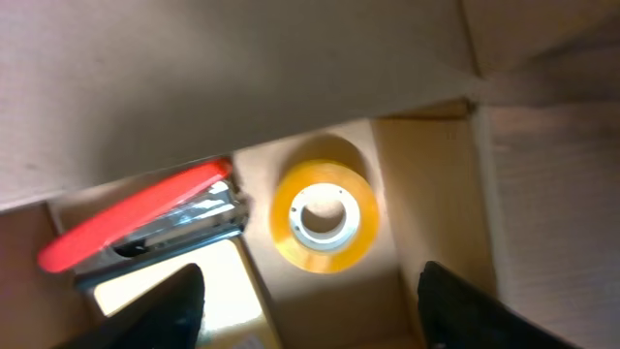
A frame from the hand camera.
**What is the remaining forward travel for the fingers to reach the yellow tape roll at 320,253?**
About 2.4 inches.

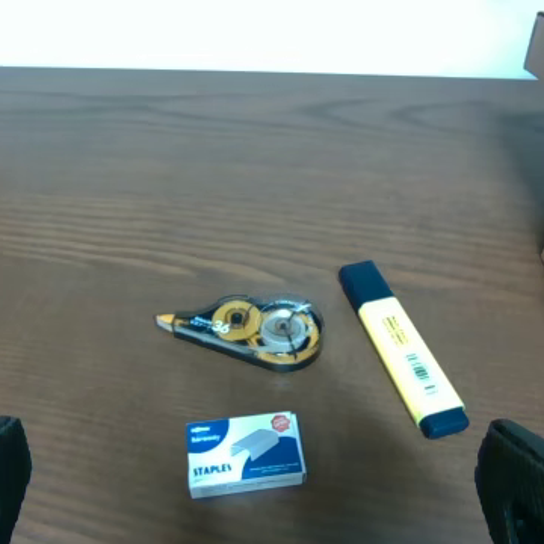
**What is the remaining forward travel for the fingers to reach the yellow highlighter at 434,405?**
About 4.5 inches.

